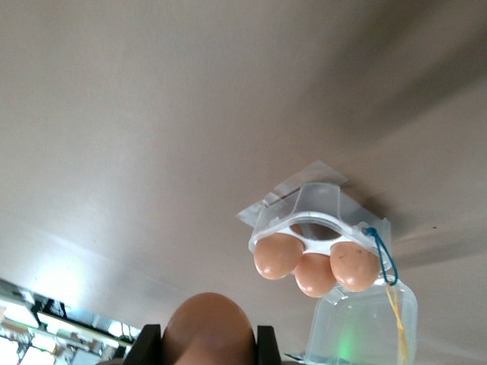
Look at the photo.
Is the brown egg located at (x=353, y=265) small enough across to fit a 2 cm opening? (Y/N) N
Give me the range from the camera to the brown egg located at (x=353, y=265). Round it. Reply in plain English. About 27 cm.
